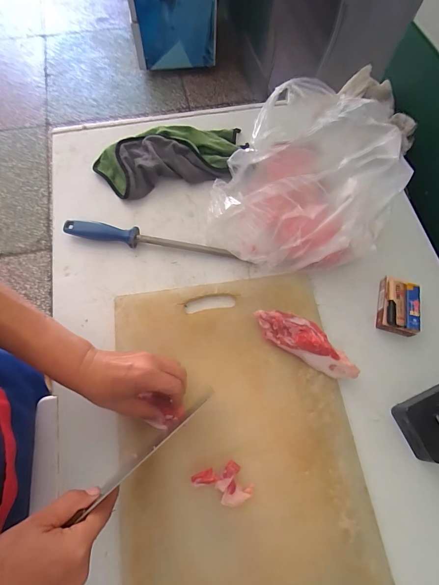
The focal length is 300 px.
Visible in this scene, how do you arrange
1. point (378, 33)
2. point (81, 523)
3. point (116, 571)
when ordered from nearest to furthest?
point (81, 523) → point (116, 571) → point (378, 33)

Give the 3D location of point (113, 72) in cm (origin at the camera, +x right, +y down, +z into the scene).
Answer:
(-67.5, -140.1, 192.6)

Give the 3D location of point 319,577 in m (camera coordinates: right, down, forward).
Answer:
(0.123, 0.351, 0.371)

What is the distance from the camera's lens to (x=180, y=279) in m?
0.518

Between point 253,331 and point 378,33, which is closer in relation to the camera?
point 253,331

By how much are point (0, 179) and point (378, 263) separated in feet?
6.111

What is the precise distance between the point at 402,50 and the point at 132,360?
826 millimetres

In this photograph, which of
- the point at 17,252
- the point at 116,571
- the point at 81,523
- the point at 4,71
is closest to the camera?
the point at 81,523

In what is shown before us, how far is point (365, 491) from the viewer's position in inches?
16.09

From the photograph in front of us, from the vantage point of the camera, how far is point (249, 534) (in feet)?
1.261

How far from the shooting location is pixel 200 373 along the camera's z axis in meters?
0.456

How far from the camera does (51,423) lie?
0.439m

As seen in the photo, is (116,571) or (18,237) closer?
(116,571)

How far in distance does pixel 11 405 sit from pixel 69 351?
0.111 metres

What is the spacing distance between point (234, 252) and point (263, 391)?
231mm

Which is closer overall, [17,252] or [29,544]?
[29,544]

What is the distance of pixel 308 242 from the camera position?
42.7 centimetres

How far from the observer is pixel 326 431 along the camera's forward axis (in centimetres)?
43.0

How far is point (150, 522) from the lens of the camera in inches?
15.18

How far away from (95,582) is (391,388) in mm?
473

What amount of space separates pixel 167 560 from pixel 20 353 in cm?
31.0

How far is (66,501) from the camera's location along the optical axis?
11.90 inches

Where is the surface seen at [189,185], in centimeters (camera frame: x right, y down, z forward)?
(-6.0, -21.2, 59.7)
